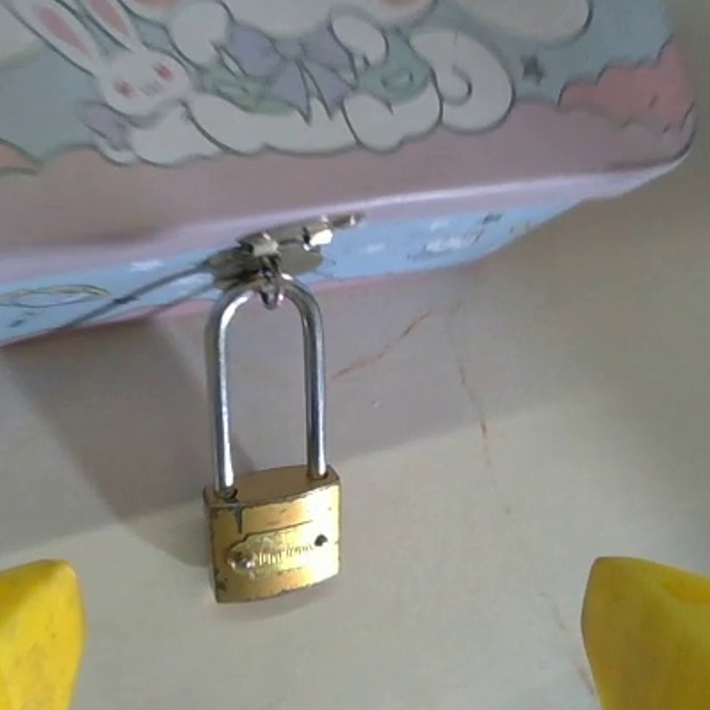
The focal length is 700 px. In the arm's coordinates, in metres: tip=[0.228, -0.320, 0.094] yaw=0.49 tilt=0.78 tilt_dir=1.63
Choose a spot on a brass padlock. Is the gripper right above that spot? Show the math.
Brass padlock: pixel (274, 518)
Going straight down, the gripper lands at: (223, 564)
Offset right in the image ≈ 0.010 m
Offset up in the image ≈ 0.010 m
Image right, in the arm's axes = (cos(yaw), sin(yaw)) = (cos(0.49), sin(0.49)) = (0.882, 0.471)
Image up, in the arm's axes = (-sin(yaw), cos(yaw)) = (-0.471, 0.882)
Move = offset right · image right + offset up · image up = 0.010 · (0.882, 0.471) + 0.010 · (-0.471, 0.882) = (0.004, 0.014) m
New position = tip + move = (0.228, -0.320) + (0.004, 0.014) = (0.232, -0.306) m
Distance to move = √(0.004² + 0.014²) = 0.015 m
Lined up (within 0.02 m)? 0.015 < 0.02, so yes
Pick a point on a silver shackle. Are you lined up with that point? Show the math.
Silver shackle: pixel (271, 287)
Going straight down, the gripper lands at: (223, 564)
Offset right in the image ≈ 0.001 m
Offset up in the image ≈ 0.054 m
Image right, in the arm's axes = (cos(yaw), sin(yaw)) = (cos(0.49), sin(0.49)) = (0.882, 0.471)
Image up, in the arm's axes = (-sin(yaw), cos(yaw)) = (-0.471, 0.882)
Move = offset right · image right + offset up · image up = 0.001 · (0.882, 0.471) + 0.054 · (-0.471, 0.882) = (-0.025, 0.048) m
New position = tip + move = (0.228, -0.320) + (-0.025, 0.048) = (0.203, -0.272) m
Distance to move = √((-0.025)² + 0.048²) = 0.054 m
Lined up (within 0.02 m)? 0.054 ≥ 0.02, so no
